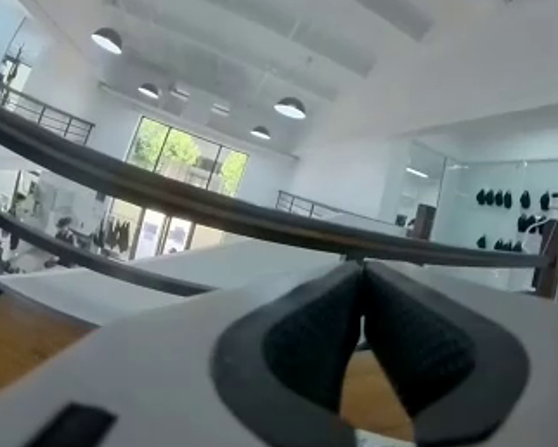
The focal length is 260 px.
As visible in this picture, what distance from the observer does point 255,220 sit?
640 mm

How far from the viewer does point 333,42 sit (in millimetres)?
3650

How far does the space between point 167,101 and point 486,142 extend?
7.03m

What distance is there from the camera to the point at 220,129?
615.7 cm

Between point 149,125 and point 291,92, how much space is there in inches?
146.73

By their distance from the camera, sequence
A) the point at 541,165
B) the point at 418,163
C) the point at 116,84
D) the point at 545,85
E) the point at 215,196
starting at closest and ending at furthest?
the point at 215,196 < the point at 545,85 < the point at 541,165 < the point at 418,163 < the point at 116,84

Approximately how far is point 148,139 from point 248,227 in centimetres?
689.3

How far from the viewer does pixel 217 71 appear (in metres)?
5.48

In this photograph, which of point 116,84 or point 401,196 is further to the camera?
point 116,84

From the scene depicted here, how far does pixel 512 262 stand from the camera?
97.5 centimetres

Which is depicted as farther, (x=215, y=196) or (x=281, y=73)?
(x=281, y=73)

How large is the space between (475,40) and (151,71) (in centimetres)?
693.6

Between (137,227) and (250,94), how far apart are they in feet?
15.77

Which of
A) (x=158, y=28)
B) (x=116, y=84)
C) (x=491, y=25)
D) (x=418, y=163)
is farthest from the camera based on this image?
(x=116, y=84)

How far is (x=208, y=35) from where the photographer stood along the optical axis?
433.4 cm

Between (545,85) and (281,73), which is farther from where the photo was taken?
(281,73)

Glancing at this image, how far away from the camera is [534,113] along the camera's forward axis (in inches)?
52.15

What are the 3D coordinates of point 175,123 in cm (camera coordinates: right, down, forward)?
(-265.6, -228.8, 625.2)

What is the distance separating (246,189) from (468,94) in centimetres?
531.2

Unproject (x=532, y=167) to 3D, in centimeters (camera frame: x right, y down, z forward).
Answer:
(361.0, -54.4, 258.5)

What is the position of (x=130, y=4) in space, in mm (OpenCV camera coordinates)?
(-3246, -3825, 3838)

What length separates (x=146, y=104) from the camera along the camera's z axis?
607.4 cm

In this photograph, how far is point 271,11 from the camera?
3.34m
